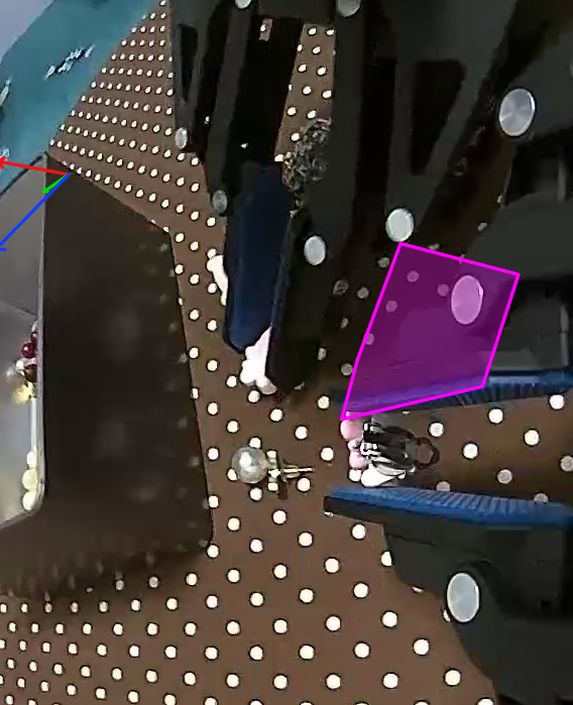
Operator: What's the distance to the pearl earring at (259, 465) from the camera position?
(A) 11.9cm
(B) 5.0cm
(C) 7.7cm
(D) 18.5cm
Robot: (D) 18.5cm
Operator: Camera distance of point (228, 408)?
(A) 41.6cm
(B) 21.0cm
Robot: (B) 21.0cm
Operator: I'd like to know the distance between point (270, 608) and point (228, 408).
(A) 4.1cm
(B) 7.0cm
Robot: (B) 7.0cm
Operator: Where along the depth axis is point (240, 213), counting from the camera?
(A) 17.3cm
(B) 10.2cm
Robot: (A) 17.3cm
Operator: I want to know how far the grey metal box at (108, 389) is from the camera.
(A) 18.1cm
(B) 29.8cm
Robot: (A) 18.1cm
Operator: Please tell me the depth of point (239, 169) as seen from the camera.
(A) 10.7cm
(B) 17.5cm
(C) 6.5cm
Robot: (B) 17.5cm
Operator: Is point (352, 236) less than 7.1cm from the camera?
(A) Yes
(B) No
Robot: (B) No
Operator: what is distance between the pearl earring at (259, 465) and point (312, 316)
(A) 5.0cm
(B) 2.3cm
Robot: (A) 5.0cm
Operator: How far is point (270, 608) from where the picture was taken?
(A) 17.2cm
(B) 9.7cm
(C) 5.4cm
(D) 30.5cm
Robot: (A) 17.2cm
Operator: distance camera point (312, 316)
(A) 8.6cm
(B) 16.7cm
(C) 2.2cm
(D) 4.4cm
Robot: (B) 16.7cm
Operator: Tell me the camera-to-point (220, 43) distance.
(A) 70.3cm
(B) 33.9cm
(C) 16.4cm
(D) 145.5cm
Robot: (C) 16.4cm
